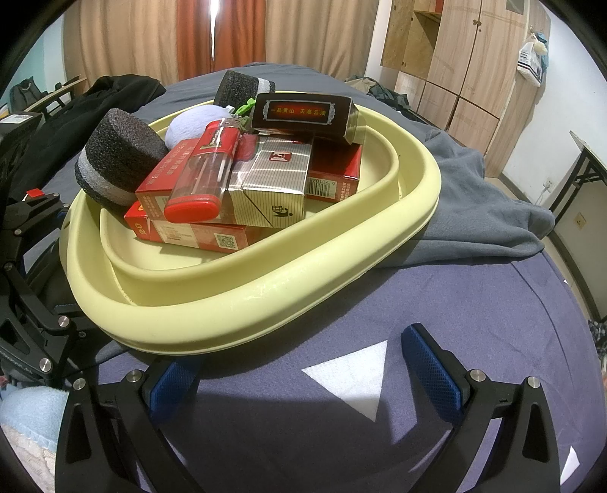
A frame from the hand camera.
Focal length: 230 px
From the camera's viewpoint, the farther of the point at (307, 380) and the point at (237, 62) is the point at (237, 62).
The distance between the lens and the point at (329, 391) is 96 mm.
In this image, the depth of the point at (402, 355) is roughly 107 mm.
